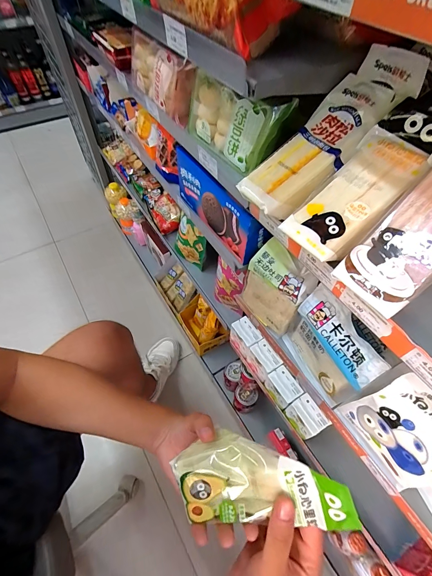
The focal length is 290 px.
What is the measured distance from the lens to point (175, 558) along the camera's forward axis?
0.72m

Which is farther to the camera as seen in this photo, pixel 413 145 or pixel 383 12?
pixel 413 145

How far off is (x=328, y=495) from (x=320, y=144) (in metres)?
0.34

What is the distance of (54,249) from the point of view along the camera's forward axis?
1326 millimetres

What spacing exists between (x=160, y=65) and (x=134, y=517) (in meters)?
1.03

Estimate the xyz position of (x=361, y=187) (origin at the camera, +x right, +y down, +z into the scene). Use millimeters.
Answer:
(139, -96, 273)

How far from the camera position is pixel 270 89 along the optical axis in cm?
28.4

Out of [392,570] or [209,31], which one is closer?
[209,31]

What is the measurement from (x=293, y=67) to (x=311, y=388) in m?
0.42

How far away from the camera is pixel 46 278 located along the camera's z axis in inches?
54.32

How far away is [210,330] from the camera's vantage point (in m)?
0.79

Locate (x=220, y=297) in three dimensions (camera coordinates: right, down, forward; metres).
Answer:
(0.012, 0.024, 0.691)

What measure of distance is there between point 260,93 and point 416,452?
42.1cm

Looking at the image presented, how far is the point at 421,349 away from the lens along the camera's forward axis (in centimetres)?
23.5

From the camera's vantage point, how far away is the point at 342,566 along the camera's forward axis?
0.62 metres

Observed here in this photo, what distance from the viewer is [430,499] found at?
37.7 centimetres

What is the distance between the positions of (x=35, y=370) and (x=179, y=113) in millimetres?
447

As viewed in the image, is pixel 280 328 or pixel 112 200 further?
pixel 112 200

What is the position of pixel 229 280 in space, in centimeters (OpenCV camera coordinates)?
(2.8, -1.5, 58.7)

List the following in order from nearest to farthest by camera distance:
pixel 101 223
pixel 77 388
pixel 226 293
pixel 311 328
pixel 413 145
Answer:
pixel 413 145 → pixel 77 388 → pixel 311 328 → pixel 226 293 → pixel 101 223

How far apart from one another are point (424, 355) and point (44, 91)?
94.24 inches

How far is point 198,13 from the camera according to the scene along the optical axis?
28.8cm

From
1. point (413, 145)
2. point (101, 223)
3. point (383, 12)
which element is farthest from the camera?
point (101, 223)
